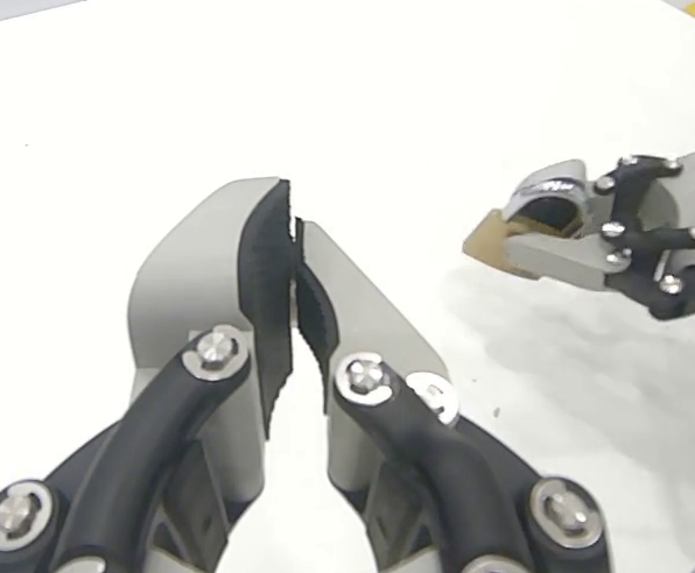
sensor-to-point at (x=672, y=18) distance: 60 cm.
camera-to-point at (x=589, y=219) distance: 29 cm.
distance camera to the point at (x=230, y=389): 9 cm.
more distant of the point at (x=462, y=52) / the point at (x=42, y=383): The point at (x=462, y=52).
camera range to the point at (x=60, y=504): 7 cm.
